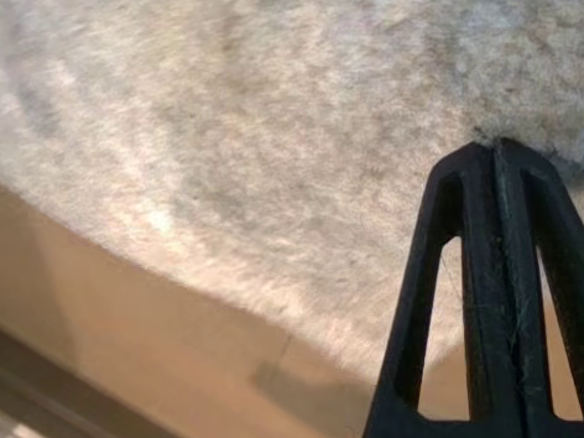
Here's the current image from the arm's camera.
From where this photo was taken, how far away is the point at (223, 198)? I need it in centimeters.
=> 22.8 centimeters.
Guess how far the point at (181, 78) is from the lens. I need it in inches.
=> 7.7 inches.
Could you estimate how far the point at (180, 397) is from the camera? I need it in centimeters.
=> 58.8 centimeters.
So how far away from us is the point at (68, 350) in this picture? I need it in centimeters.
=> 65.0 centimeters.
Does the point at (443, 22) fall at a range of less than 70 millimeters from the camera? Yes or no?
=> No.
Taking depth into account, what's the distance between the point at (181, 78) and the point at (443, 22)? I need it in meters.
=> 0.077 meters.
